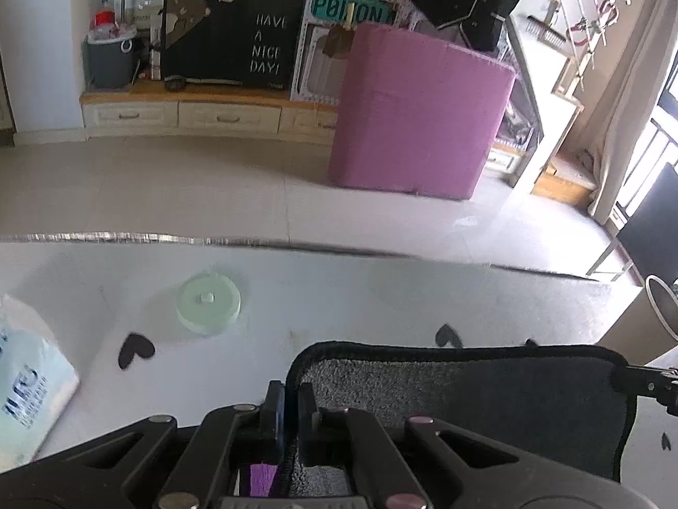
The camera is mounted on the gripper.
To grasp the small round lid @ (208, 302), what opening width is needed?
5.0 centimeters
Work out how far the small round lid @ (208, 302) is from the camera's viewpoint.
29.3 centimeters
